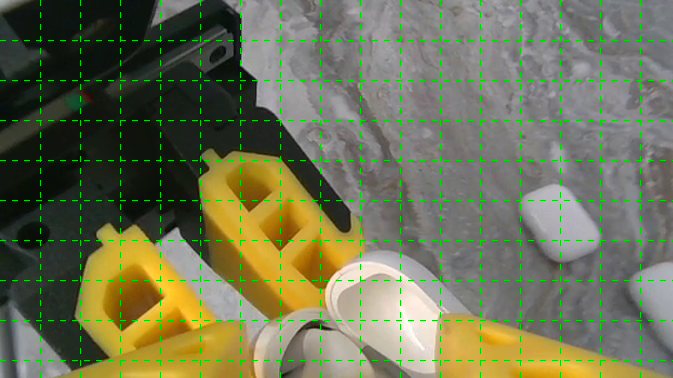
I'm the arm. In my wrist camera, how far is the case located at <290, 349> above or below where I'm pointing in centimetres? 0.6 down
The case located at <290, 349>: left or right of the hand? left
